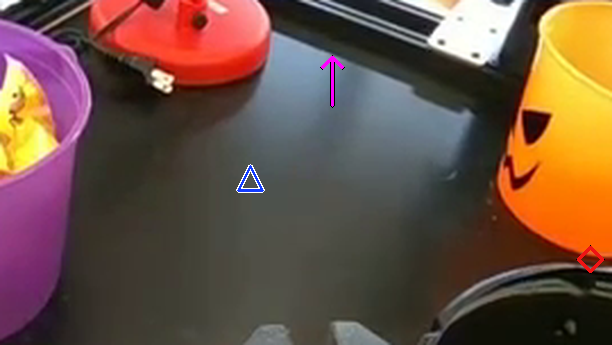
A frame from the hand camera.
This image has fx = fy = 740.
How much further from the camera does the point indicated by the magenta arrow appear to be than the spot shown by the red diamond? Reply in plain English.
Behind the spot shown by the red diamond, at a greater camera distance, sits the point indicated by the magenta arrow, by 136 mm.

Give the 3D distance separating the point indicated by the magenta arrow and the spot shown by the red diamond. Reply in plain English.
Measured point to point, the point indicated by the magenta arrow and the spot shown by the red diamond are 263 mm apart.

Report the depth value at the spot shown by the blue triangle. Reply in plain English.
The spot shown by the blue triangle is at a depth of 495 mm.

